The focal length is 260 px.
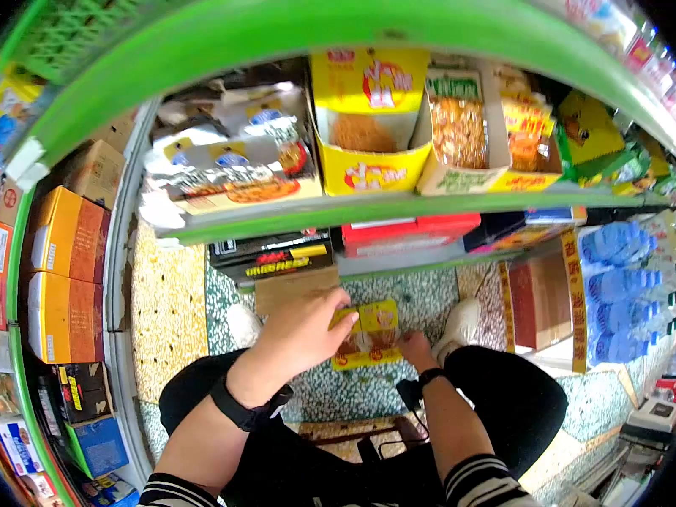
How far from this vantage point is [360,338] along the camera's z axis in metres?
0.71

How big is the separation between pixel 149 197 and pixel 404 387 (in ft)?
1.80

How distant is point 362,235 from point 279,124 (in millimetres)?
268

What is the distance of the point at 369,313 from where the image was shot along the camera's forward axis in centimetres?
72.0

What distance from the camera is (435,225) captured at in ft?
1.43

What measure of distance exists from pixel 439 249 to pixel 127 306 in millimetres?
1084

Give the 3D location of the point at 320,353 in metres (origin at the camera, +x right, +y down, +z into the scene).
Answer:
(-0.018, 0.106, 0.263)

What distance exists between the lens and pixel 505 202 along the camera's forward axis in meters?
0.34

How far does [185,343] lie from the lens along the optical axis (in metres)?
0.74

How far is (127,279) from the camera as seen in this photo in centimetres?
74.0

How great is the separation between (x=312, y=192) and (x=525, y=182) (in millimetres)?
297

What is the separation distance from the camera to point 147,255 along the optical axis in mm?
801

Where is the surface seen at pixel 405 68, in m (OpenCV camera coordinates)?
(0.066, -0.176, 0.196)

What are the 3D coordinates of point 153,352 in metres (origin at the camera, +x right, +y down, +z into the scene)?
(-0.675, 0.368, 0.725)

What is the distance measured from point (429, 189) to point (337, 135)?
0.12 m

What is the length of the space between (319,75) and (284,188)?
13.5 cm

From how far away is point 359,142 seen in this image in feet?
0.89

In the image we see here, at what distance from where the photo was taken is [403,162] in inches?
9.38
